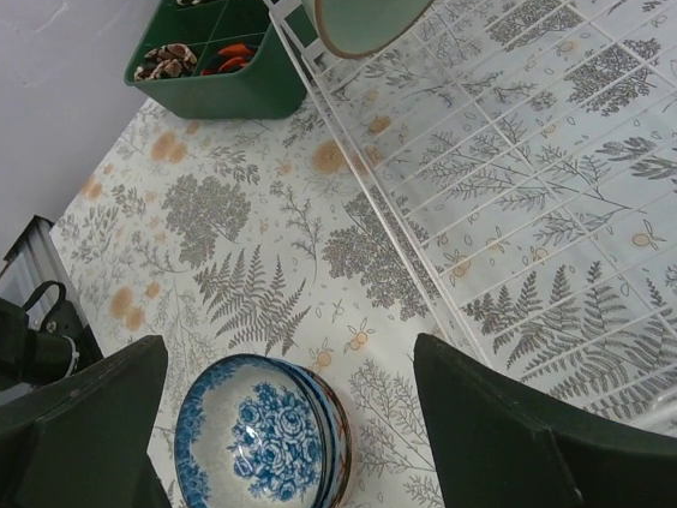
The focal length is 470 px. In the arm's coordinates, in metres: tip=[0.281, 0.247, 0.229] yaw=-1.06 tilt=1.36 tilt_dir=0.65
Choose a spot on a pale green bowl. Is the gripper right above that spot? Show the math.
Pale green bowl: at (355, 22)
Going straight down, the gripper lands at: (464, 431)
Gap right in the picture ≈ 0.021 m (measured in the arm's xy plane; from this camera angle, the point appears left of the landing spot)
Gap up in the picture ≈ 0.170 m
Picture right, in the arm's axes = (cos(yaw), sin(yaw)) = (cos(-1.06), sin(-1.06)) = (0.489, -0.872)
Picture up, in the arm's axes = (-sin(yaw), cos(yaw)) = (0.872, 0.489)
Move = gap right · picture right + gap up · picture up = 0.021 · (0.489, -0.872) + 0.170 · (0.872, 0.489) = (0.159, 0.065) m
Goal = tip + move = (0.281, 0.247) + (0.159, 0.065) = (0.440, 0.312) m
Length of the move = √(0.159² + 0.065²) = 0.172 m
Lined up (within 0.02 m)? 0.172 ≥ 0.02, so no
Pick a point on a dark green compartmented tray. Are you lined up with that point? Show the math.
Dark green compartmented tray: at (267, 88)
Going straight down, the gripper lands at: (464, 431)
Gap right in the picture ≈ -0.126 m
Gap up in the picture ≈ 0.329 m
Picture right, in the arm's axes = (cos(yaw), sin(yaw)) = (cos(-1.06), sin(-1.06)) = (0.489, -0.872)
Picture up, in the arm's axes = (-sin(yaw), cos(yaw)) = (0.872, 0.489)
Move = gap right · picture right + gap up · picture up = -0.126 · (0.489, -0.872) + 0.329 · (0.872, 0.489) = (0.225, 0.271) m
Goal = tip + move = (0.281, 0.247) + (0.225, 0.271) = (0.506, 0.518) m
Length of the move = √(0.225² + 0.271²) = 0.352 m
Lined up (within 0.02 m)? 0.352 ≥ 0.02, so no
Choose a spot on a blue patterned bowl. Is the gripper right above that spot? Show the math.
Blue patterned bowl: at (253, 456)
Going straight down, the gripper lands at: (464, 431)
Gap right in the picture ≈ -0.139 m
Gap up in the picture ≈ -0.013 m
Picture right, in the arm's axes = (cos(yaw), sin(yaw)) = (cos(-1.06), sin(-1.06)) = (0.489, -0.872)
Picture up, in the arm's axes = (-sin(yaw), cos(yaw)) = (0.872, 0.489)
Move = gap right · picture right + gap up · picture up = -0.139 · (0.489, -0.872) + (-0.013) · (0.872, 0.489) = (-0.079, 0.115) m
Goal = tip + move = (0.281, 0.247) + (-0.079, 0.115) = (0.202, 0.362) m
Length of the move = √((-0.079)² + 0.115²) = 0.140 m
Lined up (within 0.02 m)? 0.140 ≥ 0.02, so no
